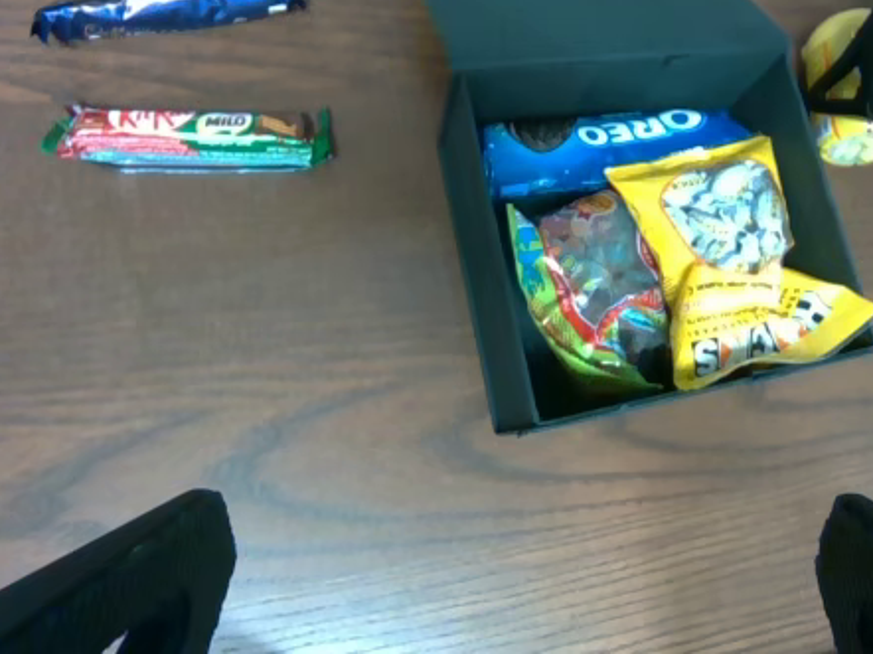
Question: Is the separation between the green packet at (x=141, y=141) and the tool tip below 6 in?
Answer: no

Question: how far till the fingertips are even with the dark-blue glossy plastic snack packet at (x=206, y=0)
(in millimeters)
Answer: 323 mm

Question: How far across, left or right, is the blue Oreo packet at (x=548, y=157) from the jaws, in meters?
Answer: right 0.015 m

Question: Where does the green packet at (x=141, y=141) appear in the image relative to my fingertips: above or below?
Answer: above

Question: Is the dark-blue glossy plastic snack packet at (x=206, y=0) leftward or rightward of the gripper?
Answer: left

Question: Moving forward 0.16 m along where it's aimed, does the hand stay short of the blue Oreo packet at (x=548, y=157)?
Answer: yes

